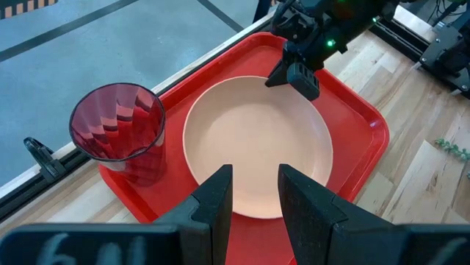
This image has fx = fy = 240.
1. how far is the cup in front of gripper along the direction its pointing
Report lengths in centimeters. Round it.
Still 18cm.
2. Hey, is the plate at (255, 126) within 80cm of your fingertips right now?
yes
3. Does the cup lie left or right of the jaws?
Pretty sure it's left.
